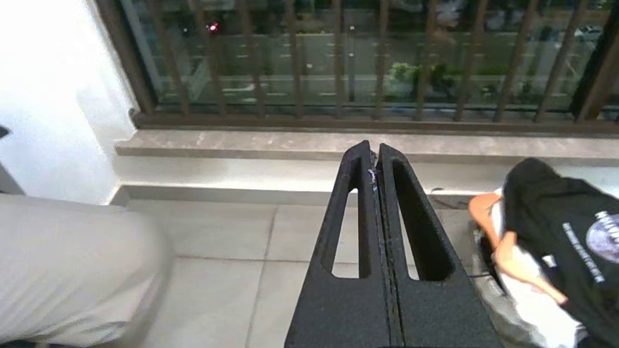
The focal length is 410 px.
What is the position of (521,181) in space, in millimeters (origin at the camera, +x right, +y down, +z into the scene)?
(549, 19, 1023)

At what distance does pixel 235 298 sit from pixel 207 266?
161 mm

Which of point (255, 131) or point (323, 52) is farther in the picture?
point (255, 131)

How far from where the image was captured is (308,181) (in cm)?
145.6

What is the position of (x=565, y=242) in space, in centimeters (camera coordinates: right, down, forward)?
(59.0, 15.9, 90.1)

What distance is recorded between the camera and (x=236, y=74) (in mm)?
1301

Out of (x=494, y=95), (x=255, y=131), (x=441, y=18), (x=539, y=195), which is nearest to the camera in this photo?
(x=539, y=195)

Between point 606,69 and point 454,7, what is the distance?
490 mm

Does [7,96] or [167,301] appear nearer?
[7,96]

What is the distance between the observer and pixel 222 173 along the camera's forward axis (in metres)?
1.480

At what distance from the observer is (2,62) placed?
108.5 centimetres

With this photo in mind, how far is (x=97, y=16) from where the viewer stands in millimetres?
1218

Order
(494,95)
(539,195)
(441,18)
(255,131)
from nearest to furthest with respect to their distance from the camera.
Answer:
1. (539,195)
2. (441,18)
3. (494,95)
4. (255,131)

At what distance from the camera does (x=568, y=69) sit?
1.169m

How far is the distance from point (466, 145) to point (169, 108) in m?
1.004

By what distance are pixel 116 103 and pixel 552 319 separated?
1344 millimetres

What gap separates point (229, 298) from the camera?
128.4cm

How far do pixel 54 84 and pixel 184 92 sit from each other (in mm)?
357

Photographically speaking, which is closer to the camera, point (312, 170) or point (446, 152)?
point (446, 152)

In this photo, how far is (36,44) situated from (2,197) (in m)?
0.734

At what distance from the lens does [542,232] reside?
92.5 cm

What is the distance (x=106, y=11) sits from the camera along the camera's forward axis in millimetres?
1207

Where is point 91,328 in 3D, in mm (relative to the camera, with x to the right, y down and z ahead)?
(-312, 222, 609)
